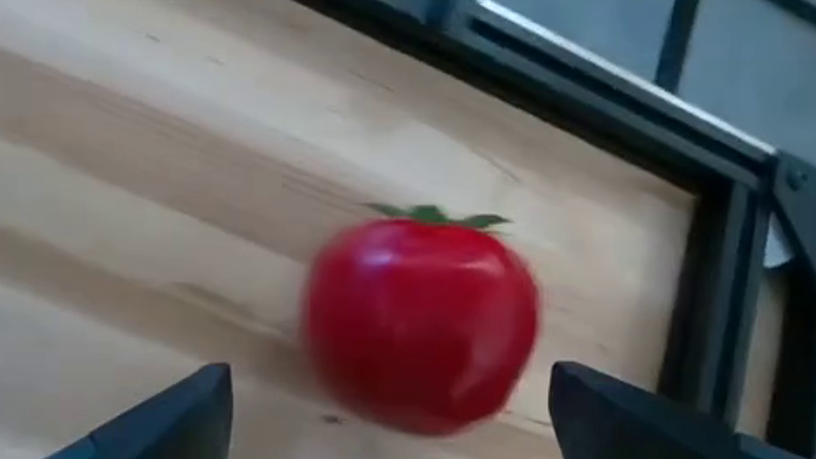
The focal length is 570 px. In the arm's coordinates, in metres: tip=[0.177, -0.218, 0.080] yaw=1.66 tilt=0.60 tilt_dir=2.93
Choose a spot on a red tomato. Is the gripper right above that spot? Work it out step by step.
Red tomato: at (423, 320)
Going straight down, the gripper lands at: (348, 394)
Gap right in the image ≈ 0.019 m
Gap up in the image ≈ 0.019 m
Image right, in the arm's axes = (cos(yaw), sin(yaw)) = (cos(1.66), sin(1.66)) = (-0.089, 0.996)
Image up, in the arm's axes = (-sin(yaw), cos(yaw)) = (-0.996, -0.089)
Move = gap right × image right + gap up × image up = 0.019 × (-0.089, 0.996) + 0.019 × (-0.996, -0.089) = (-0.021, 0.017) m
Goal = tip + move = (0.177, -0.218) + (-0.021, 0.017) = (0.156, -0.201) m
Distance to move = √((-0.021)² + 0.017²) = 0.027 m
Lined up (within 0.02 m)? 0.027 ≥ 0.02, so no
